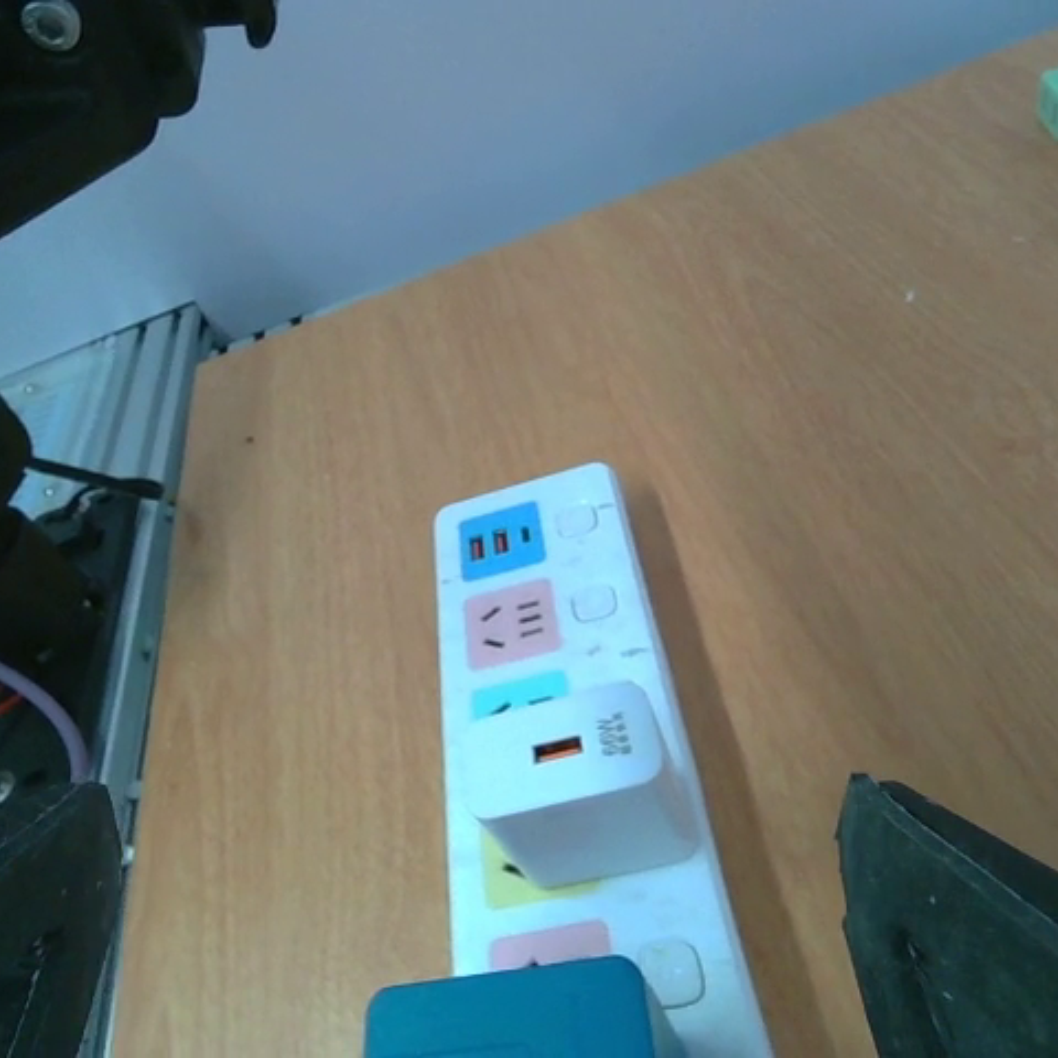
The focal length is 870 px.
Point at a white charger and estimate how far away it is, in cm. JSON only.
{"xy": [571, 781], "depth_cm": 21.0}
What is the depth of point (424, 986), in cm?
18.0
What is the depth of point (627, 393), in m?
0.43
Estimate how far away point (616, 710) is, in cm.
21.7
